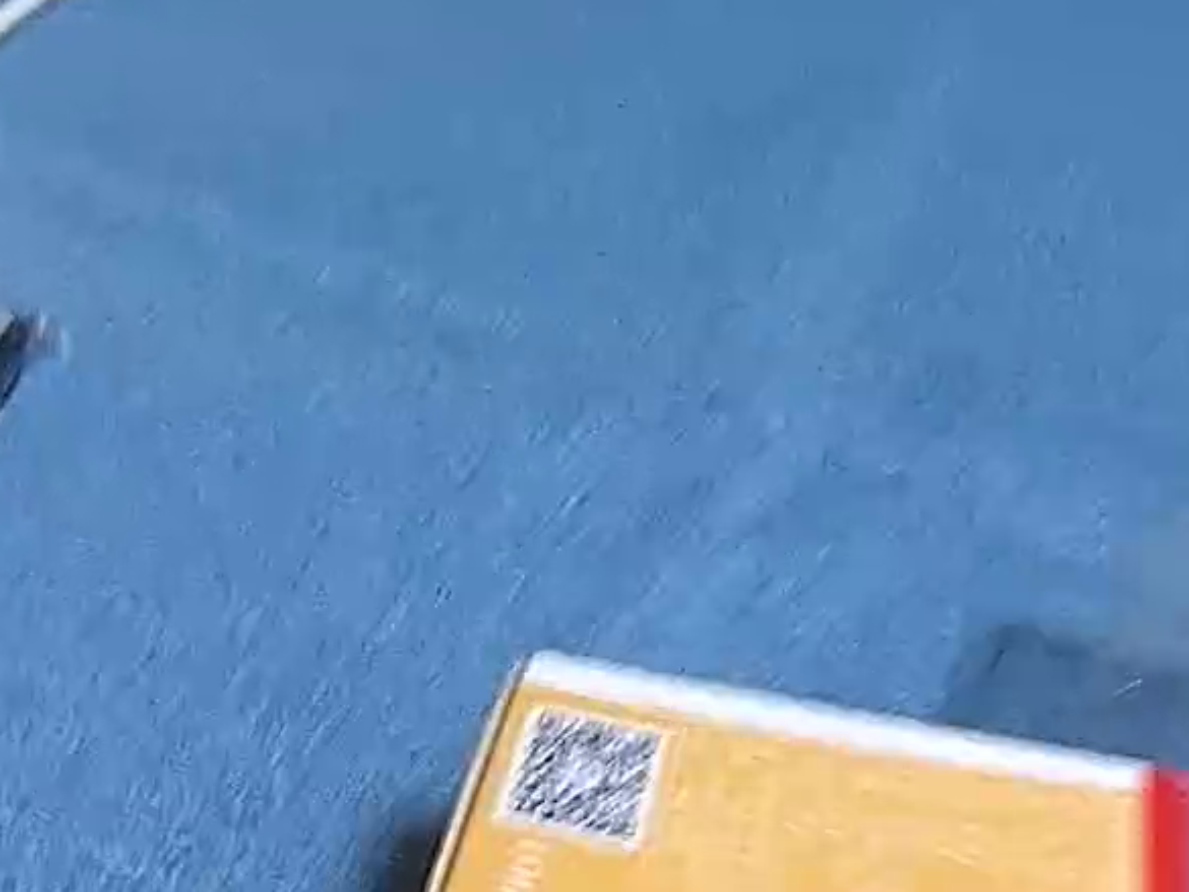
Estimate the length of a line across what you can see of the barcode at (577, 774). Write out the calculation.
Actual size ≈ 1.5 cm
Edges: (515, 762), (653, 789)
Size in pixels = √((653 − 515)² + (789 − 762)²) = 141 px
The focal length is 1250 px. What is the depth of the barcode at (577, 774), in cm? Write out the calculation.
Depth = focal length × actual size / size in pixels = 1250 × 1.5 / 141 = 13.3 cm
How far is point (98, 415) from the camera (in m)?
0.216
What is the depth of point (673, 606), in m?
0.205
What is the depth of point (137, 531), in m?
0.199
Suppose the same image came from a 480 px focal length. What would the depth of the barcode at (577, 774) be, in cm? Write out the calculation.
Depth = focal length × actual size / size in pixels = 480 × 1.5 / 141 = 5.1 cm
